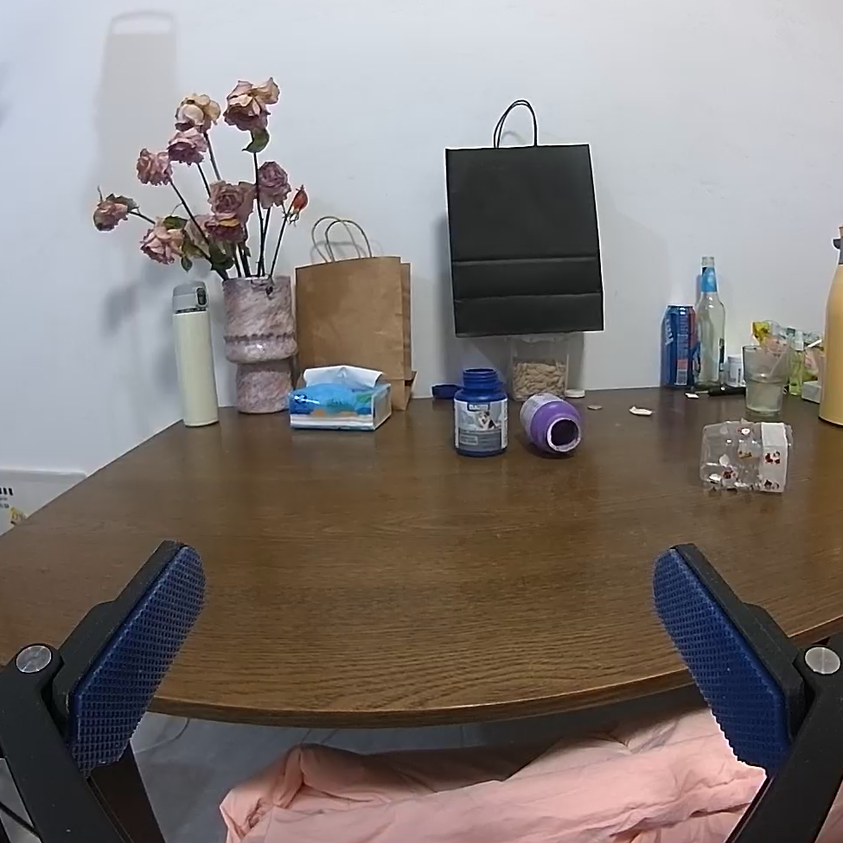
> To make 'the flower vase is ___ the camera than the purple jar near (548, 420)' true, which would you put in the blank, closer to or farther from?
farther from
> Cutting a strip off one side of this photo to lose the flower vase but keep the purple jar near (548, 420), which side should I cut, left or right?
left
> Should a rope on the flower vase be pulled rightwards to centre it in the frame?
yes
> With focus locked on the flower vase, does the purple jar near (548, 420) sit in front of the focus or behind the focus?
in front of the focus
